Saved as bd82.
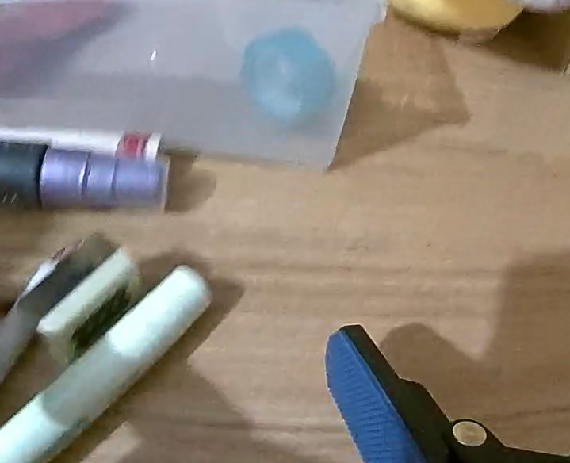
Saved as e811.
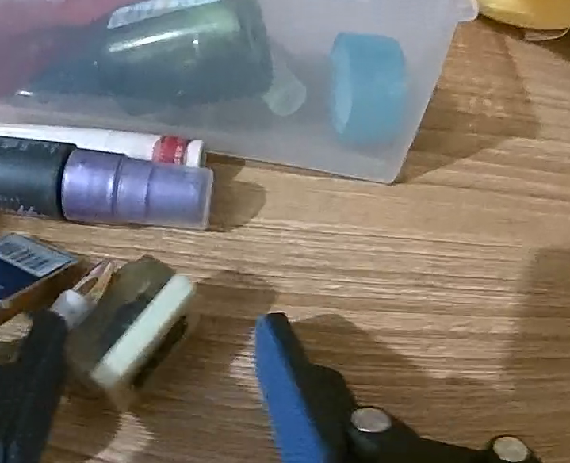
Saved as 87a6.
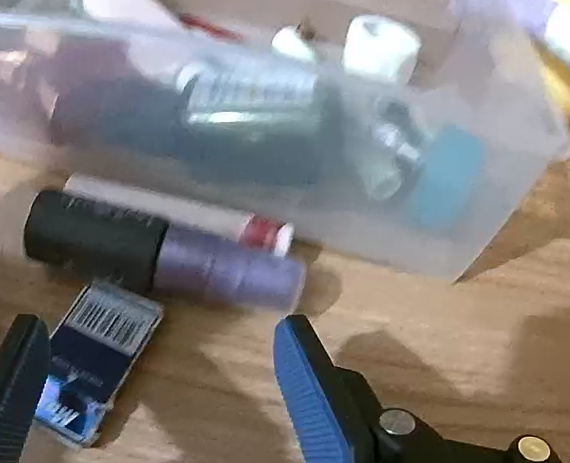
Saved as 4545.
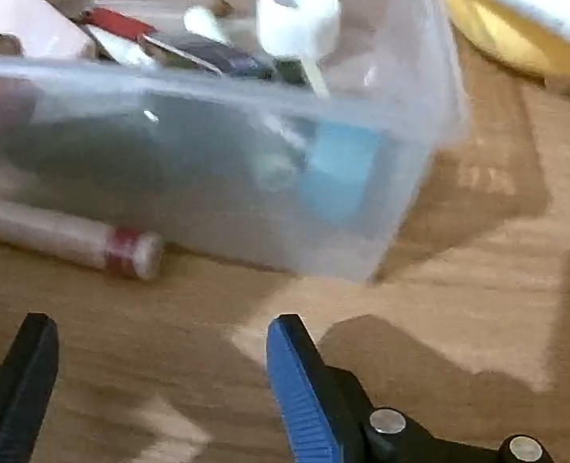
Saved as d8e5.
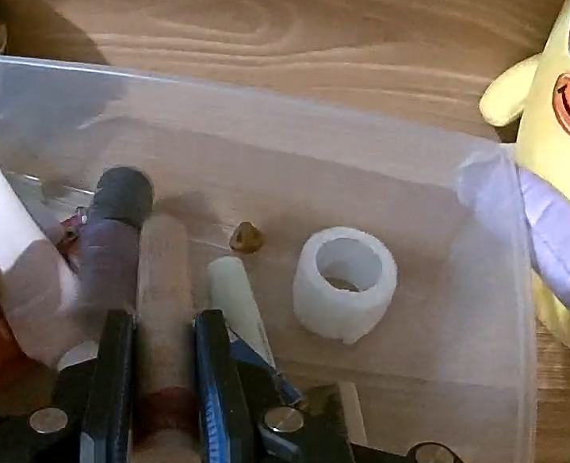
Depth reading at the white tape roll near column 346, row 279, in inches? 7.6 inches.
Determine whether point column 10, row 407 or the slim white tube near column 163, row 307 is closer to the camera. The slim white tube near column 163, row 307.
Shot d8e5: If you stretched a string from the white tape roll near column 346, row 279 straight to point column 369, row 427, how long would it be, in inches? 2.3 inches.
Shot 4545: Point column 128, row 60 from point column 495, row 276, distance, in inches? 6.5 inches.
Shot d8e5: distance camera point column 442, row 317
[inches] 7.6 inches.
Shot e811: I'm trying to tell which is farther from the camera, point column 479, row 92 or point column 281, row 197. Point column 479, row 92.
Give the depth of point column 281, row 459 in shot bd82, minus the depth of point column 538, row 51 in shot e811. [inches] -4.7 inches.
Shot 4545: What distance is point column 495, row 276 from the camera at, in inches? 6.5 inches.
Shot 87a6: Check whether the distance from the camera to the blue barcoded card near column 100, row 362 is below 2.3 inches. No.
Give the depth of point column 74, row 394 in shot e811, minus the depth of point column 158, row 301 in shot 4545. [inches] -1.3 inches.
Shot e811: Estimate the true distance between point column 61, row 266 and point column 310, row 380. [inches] 3.2 inches.
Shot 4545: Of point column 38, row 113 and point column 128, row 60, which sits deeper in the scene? Point column 128, row 60.
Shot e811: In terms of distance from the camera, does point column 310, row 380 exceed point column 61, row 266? No.
